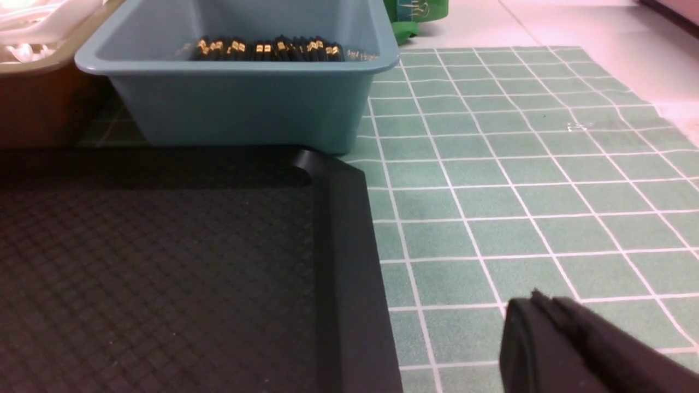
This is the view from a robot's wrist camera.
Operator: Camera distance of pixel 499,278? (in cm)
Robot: About 32.3 centimeters
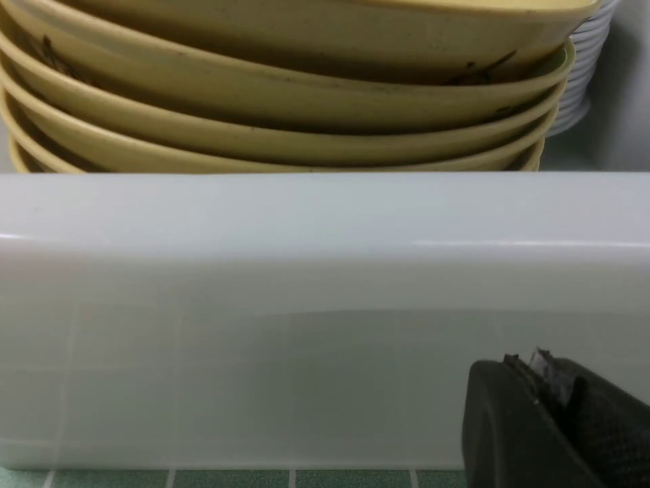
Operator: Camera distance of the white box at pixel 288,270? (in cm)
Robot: About 11.0 centimeters
